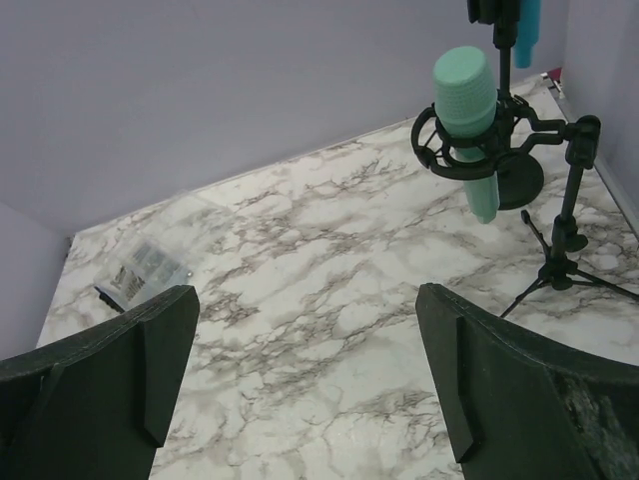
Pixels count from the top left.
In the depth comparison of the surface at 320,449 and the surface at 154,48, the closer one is the surface at 320,449.
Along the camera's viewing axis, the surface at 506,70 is 450 mm out.
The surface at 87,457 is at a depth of 79 mm.
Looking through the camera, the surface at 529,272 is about 533 mm away.
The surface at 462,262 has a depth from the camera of 576 mm.
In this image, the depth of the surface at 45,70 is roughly 644 mm.
